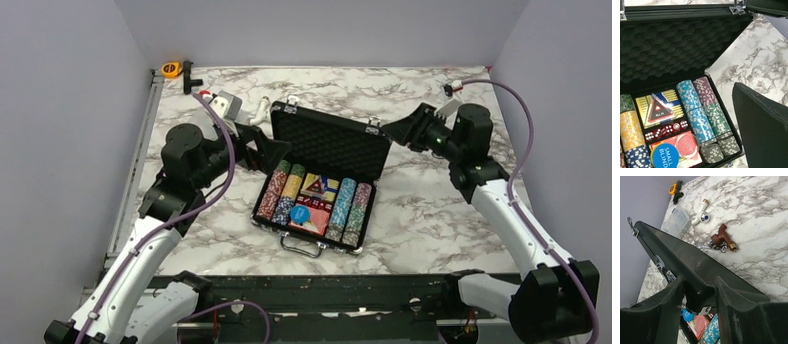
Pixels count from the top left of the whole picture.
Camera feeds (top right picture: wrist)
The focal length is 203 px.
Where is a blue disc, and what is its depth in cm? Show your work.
Pixel: (665, 157)
Edges: (651, 158), (679, 158)
Span in the image = 679 - 651 = 28 px
Real span ≈ 5.2 cm
Depth = focal length * real span / span in the image = 203 * 5.2 / 28 = 37.7 cm
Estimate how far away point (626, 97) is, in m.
0.396
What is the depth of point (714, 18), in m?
0.318
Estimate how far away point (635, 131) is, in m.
0.370
